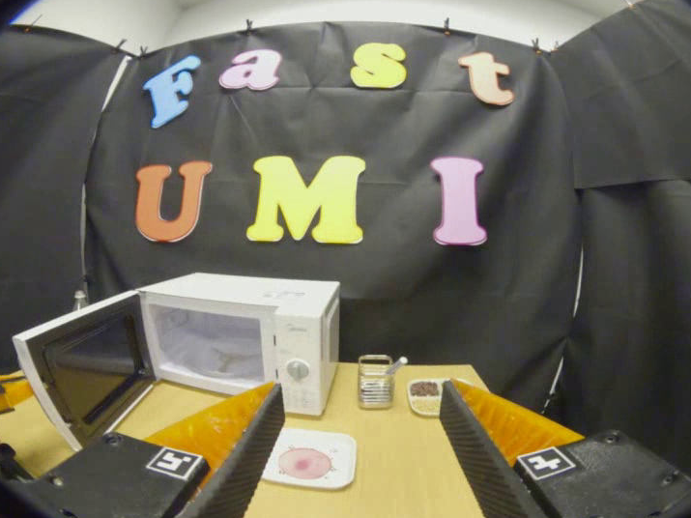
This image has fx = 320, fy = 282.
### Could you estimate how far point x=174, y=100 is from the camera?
88.9 centimetres.

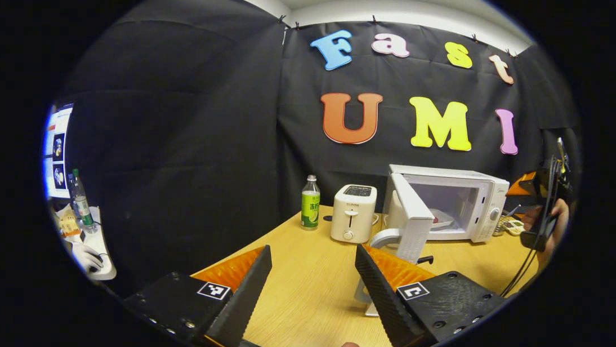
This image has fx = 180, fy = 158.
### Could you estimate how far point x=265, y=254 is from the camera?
13.4 centimetres.

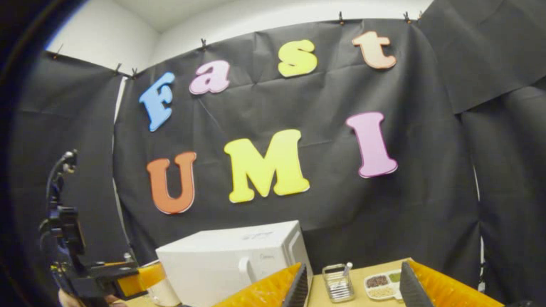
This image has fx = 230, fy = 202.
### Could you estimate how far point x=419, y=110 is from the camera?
87.9 centimetres.

